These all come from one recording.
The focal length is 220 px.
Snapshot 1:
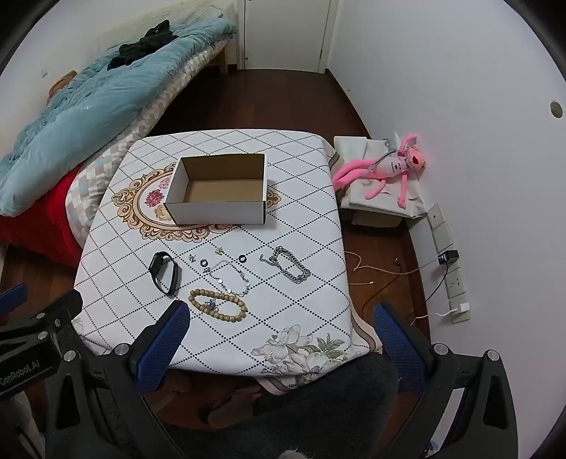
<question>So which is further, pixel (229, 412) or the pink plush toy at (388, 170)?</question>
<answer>the pink plush toy at (388, 170)</answer>
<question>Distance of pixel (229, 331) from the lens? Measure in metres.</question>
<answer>0.313 metres</answer>
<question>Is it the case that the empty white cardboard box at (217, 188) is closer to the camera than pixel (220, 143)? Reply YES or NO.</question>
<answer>YES</answer>
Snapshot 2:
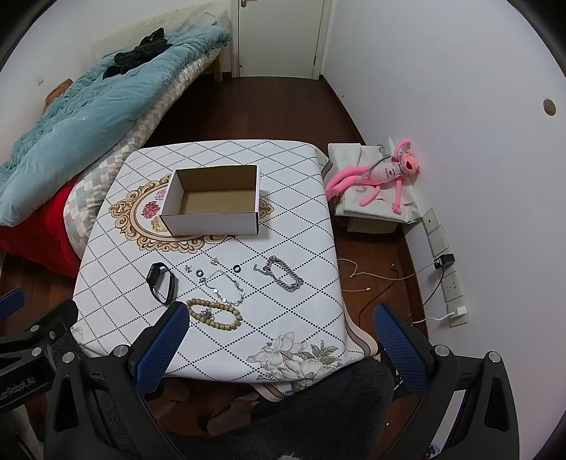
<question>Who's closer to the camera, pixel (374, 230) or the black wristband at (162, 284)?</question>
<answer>the black wristband at (162, 284)</answer>
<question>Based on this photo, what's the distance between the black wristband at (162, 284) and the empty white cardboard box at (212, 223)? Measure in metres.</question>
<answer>0.146 metres</answer>
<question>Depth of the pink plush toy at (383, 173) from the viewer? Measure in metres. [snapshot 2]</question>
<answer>0.818 metres</answer>
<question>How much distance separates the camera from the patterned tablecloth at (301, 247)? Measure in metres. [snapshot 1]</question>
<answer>0.388 metres</answer>
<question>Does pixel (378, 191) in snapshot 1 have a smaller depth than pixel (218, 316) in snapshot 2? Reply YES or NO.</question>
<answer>NO</answer>
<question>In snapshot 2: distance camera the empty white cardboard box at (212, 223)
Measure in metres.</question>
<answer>0.375 metres</answer>
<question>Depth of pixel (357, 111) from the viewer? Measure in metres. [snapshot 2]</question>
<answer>1.281 metres</answer>
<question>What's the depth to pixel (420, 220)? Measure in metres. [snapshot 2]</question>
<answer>0.760 metres</answer>
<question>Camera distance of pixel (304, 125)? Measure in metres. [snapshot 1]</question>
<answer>1.278 metres</answer>
